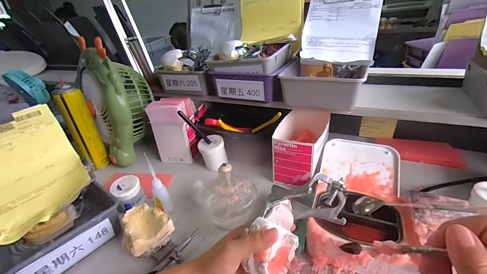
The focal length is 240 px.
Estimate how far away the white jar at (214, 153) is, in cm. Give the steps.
Edge pixels: (202, 139), (216, 171)
Physical span ≈ 8.0 cm
Apparent span = √((216 - 202)² + (171 - 139)²) = 35 px
Depth = focal length · physical span / apparent span = 240 · 8.0 / 35 = 54.9 cm
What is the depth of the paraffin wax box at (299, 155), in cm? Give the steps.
Edge pixels: (300, 109), (300, 186)
Physical span ≈ 16.4 cm
Apparent span = 186 - 109 = 77 px
Depth = focal length · physical span / apparent span = 240 · 16.4 / 77 = 51.1 cm
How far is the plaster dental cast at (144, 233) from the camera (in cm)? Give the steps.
Edge pixels: (121, 227), (174, 227)
Physical span ≈ 8.0 cm
Apparent span = 174 - 121 = 53 px
Depth = focal length · physical span / apparent span = 240 · 8.0 / 53 = 36.2 cm
